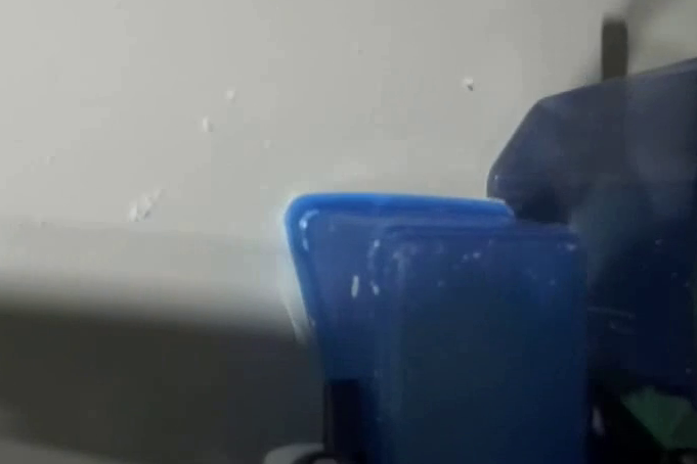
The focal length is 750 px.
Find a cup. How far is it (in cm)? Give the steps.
Position in the image: (480, 360)
Edges: (328, 385), (587, 380)
Span in the image = √((587 - 328)² + (385 - 380)²) = 259 px
Real span ≈ 5.4 cm
Distance from the camera = focal length × real span / span in the image = 750 × 5.4 / 259 = 15.6 cm
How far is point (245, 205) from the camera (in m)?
0.17
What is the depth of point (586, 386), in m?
0.16
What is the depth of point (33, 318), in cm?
14.2
